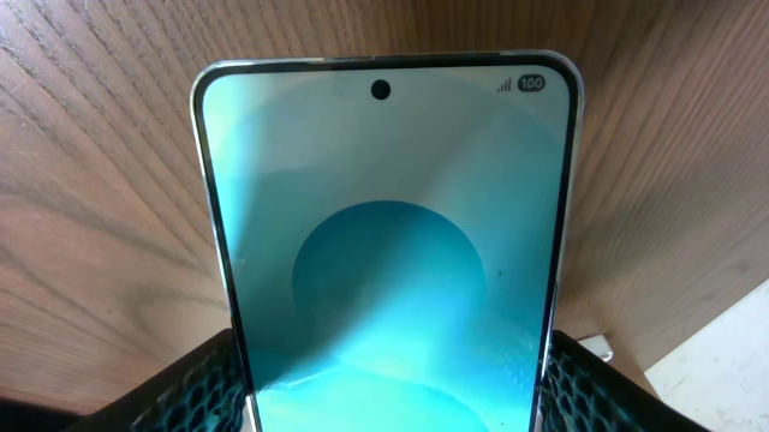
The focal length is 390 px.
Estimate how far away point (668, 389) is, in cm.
78.2
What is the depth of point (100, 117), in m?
0.132
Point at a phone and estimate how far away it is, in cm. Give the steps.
Position in the image: (388, 161)
Edge pixels: (218, 247), (562, 240)
Size in pixels = √((562 - 218)² + (247 - 240)²) = 344 px
Real size ≈ 7.0 cm
Distance from the camera = focal length · real size / size in pixels = 390 · 7.0 / 344 = 7.9 cm
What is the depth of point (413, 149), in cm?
7.2
